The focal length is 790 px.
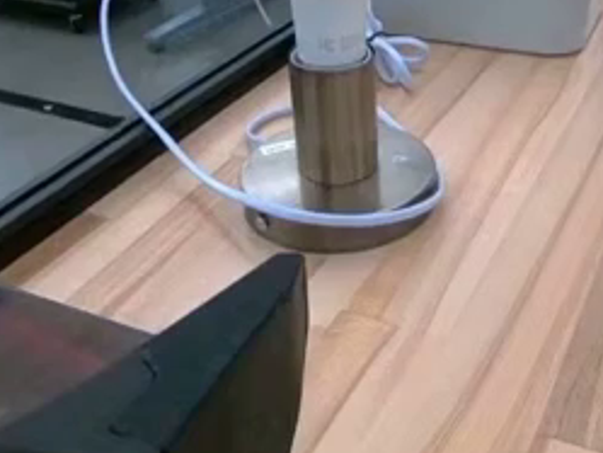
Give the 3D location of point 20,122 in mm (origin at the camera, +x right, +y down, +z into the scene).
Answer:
(-853, -326, 2508)

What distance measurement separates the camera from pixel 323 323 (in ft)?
1.080

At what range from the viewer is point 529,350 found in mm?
303

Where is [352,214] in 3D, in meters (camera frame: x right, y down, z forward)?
(0.025, -0.006, 0.375)

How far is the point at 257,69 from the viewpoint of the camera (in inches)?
21.14

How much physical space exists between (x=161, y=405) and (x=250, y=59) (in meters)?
0.484

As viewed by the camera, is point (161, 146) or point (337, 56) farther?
point (161, 146)

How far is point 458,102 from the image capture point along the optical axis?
1.579 ft

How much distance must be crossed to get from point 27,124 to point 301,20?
2.307 m

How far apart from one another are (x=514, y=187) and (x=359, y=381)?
0.153 m

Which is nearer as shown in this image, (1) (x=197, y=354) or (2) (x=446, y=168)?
(1) (x=197, y=354)

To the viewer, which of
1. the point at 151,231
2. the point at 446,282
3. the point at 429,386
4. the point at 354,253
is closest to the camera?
the point at 429,386

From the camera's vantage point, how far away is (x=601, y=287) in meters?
0.329

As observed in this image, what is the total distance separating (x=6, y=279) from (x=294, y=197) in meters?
0.135

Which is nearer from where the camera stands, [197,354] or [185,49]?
[197,354]

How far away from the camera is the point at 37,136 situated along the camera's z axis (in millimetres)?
2420

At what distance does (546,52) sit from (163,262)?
0.307 m

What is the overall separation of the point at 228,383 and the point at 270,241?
12.16 inches

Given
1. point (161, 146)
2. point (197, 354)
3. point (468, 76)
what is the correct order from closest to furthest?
point (197, 354) → point (161, 146) → point (468, 76)

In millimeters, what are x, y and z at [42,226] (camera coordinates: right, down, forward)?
(-124, -1, 400)

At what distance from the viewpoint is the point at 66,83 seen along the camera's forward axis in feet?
8.988

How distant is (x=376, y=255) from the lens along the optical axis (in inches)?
14.27

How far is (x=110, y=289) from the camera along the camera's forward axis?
0.365 meters
